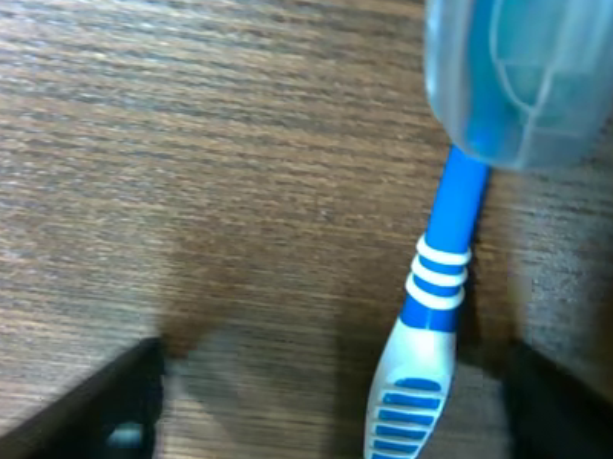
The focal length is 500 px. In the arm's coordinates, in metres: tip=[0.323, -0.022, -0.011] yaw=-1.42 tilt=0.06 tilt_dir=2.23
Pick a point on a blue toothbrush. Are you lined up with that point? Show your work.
Blue toothbrush: pixel (413, 381)
Going straight down, the gripper lands at: (331, 352)
Gap right in the picture ≈ 0.014 m
Gap up in the picture ≈ 0.008 m (as if seen from straight overhead; perspective puts the point's pixel below the landing spot)
Picture right, in the arm's axes = (cos(yaw), sin(yaw)) = (cos(-1.42), sin(-1.42)) = (0.150, -0.989)
Picture up, in the arm's axes = (-sin(yaw), cos(yaw)) = (0.989, 0.150)
Move = gap right × picture right + gap up × picture up = 0.014 × (0.150, -0.989) + 0.008 × (0.989, 0.150) = (0.010, -0.013) m
Goal = tip + move = (0.323, -0.022) + (0.010, -0.013) = (0.333, -0.035) m
Length of the move = √(0.010² + (-0.013)²) = 0.016 m
Lined up (within 0.02 m)? 0.016 < 0.02, so yes
